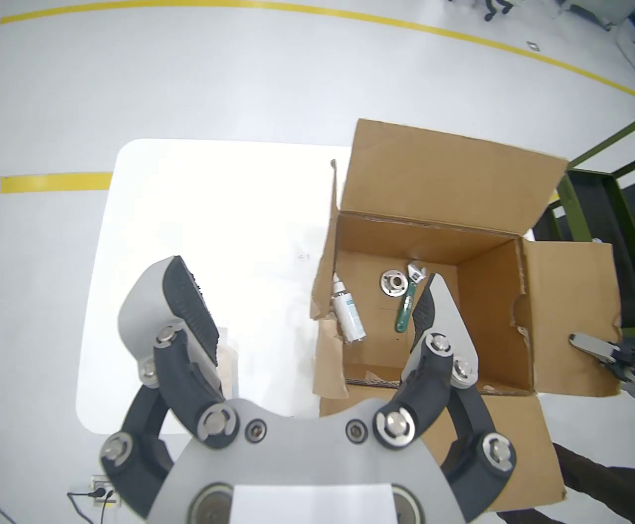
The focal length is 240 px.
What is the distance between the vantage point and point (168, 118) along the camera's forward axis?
1.067 metres

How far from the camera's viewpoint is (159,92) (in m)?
1.079

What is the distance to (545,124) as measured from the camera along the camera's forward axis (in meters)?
1.432

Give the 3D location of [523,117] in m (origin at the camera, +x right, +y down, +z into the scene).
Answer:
(1.374, -0.949, 1.405)

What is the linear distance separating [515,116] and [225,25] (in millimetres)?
1809

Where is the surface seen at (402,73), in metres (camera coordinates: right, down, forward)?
(0.539, -1.113, 1.312)

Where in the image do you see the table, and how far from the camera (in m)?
(198, 197), 0.423 m

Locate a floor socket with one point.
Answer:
[100,493]

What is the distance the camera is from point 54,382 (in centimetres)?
81.2

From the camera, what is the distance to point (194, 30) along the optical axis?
116.0cm

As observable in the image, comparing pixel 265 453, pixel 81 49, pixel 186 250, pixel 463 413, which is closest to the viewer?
pixel 265 453

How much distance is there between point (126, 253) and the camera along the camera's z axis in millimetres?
395

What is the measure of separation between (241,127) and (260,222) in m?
0.918

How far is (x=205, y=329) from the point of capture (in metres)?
0.101

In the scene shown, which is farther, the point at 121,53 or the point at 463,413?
the point at 121,53

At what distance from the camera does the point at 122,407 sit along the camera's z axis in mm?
375

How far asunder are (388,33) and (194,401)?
200.9 centimetres

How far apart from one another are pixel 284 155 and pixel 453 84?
5.137ft

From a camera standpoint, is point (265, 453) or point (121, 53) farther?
point (121, 53)
